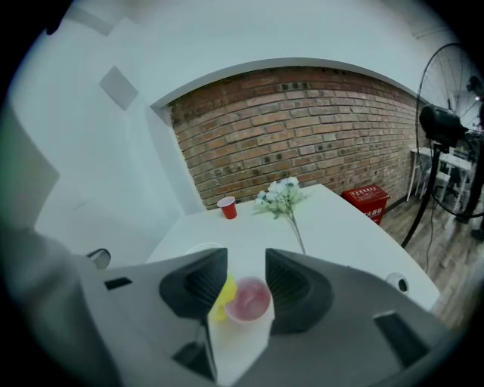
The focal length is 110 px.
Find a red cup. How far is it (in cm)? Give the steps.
Position in the image: (225, 205)
Edge pixels: (225, 197), (228, 218)
Size in the image = sqrt((228 - 225)^2 + (218 - 197)^2) = 21 px
Physical size: about 8.7 cm
Depth = focal length * physical size / size in the image = 110 * 8.7 / 21 = 45.6 cm
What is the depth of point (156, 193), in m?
0.54
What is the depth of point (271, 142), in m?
0.64
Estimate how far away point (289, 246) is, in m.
0.28
